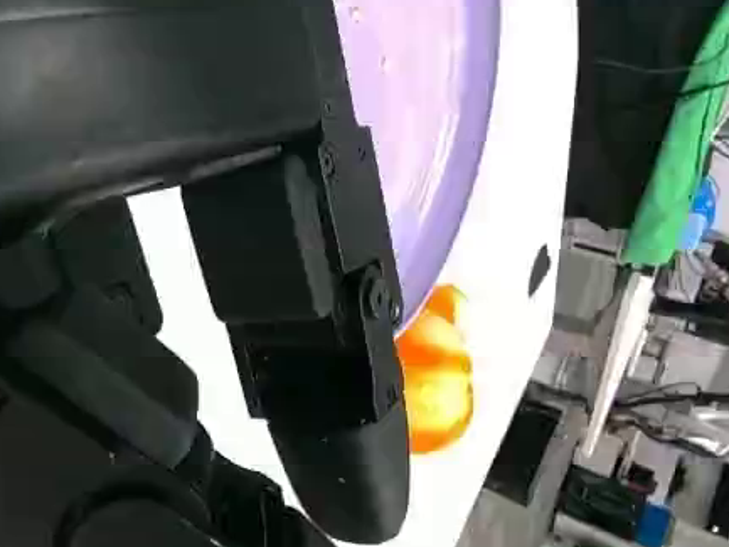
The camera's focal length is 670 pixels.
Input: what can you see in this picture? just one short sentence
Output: there's a black robot gripper, a purple dish and a shiny orange object on a white table, with a green cloth-like thing and some clutter in the background.
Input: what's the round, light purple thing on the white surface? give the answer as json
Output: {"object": "plate or shallow bowl"}
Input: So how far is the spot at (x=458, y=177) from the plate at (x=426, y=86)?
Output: 6 centimeters
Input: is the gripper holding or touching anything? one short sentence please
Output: it's hard to tell from this angle, but the black gripper is right by the purple dish and the orange object.
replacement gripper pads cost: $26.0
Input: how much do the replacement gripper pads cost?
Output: they cost $26.0
